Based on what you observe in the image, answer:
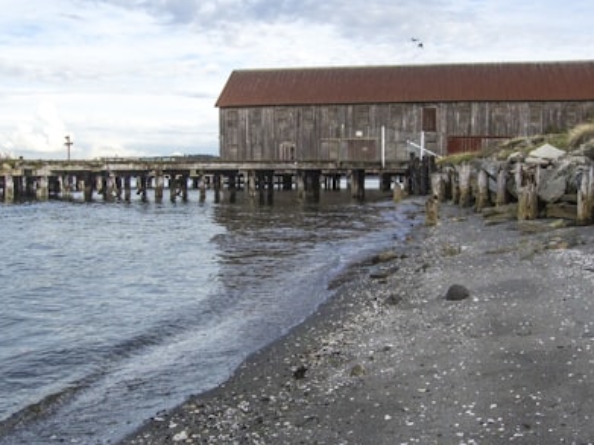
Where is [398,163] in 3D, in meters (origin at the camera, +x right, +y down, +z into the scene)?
(6.26, -3.70, 45.95)

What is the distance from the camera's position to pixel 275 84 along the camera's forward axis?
5172 cm

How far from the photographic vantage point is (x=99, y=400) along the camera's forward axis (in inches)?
291

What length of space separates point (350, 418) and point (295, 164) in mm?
37653

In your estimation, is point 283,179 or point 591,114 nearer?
point 591,114

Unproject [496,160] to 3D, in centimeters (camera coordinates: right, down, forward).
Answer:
(655, -208, 2460)

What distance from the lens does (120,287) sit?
14.5 m

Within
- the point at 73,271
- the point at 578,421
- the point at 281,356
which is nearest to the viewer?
the point at 578,421

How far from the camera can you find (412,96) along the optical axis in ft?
160

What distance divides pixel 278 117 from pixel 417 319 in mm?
42870

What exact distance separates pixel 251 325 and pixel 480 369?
4785mm

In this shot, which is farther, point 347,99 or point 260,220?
point 347,99

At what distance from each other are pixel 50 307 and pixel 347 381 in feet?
24.3

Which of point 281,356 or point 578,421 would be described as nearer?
point 578,421

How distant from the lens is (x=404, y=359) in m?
7.07

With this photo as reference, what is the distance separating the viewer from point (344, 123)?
49740mm

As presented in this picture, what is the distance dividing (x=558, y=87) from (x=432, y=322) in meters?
43.5

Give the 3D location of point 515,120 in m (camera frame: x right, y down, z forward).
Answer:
(14.01, -6.58, 47.79)

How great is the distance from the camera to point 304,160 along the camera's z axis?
151 ft

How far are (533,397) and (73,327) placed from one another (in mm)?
7397

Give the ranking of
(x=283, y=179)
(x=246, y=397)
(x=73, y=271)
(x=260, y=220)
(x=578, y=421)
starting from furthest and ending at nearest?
(x=283, y=179)
(x=260, y=220)
(x=73, y=271)
(x=246, y=397)
(x=578, y=421)

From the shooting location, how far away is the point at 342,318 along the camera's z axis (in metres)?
9.76

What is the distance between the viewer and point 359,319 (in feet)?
30.8
